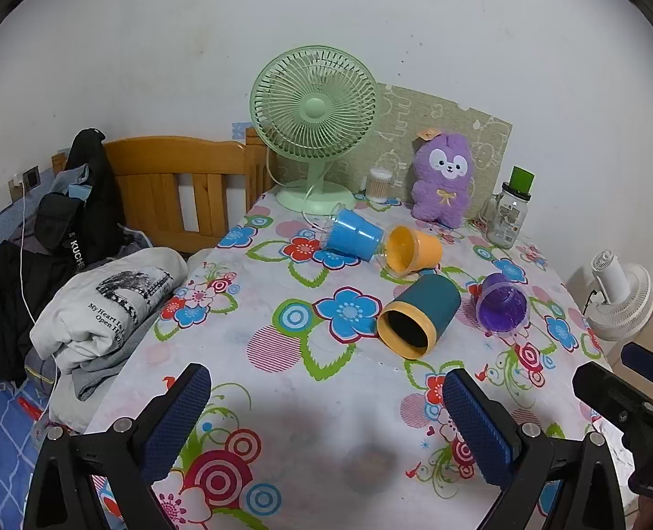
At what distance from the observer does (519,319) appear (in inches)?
12.24

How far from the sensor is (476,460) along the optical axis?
68 millimetres

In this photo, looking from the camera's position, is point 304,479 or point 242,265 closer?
point 304,479

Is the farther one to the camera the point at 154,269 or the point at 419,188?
the point at 419,188

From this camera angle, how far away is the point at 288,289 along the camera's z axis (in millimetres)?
357

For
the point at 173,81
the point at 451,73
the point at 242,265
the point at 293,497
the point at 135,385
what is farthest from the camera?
the point at 173,81

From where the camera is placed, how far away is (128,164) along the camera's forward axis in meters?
0.661

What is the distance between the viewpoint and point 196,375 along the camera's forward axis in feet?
0.305

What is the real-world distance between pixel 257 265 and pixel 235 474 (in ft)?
0.917

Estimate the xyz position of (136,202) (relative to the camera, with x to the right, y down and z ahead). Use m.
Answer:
(-0.610, -0.215, 0.738)

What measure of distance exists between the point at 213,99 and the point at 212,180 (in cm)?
22.1

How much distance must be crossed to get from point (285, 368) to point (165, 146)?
0.697 m

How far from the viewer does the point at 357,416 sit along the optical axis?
0.223 meters

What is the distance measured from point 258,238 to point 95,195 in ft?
1.873

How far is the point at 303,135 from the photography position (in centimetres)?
43.2

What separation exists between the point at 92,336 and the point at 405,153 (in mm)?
745

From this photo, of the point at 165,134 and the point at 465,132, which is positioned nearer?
the point at 465,132

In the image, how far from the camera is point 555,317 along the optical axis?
1.208 feet

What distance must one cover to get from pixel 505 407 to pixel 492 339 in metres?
0.104

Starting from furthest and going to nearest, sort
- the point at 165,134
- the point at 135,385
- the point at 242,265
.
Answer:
the point at 165,134
the point at 242,265
the point at 135,385

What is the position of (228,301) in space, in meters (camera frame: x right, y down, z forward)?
(-0.121, 0.044, 0.326)

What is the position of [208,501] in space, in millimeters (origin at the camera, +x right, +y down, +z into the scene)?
(-90, 176, 140)

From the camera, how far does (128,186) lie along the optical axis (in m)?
0.708
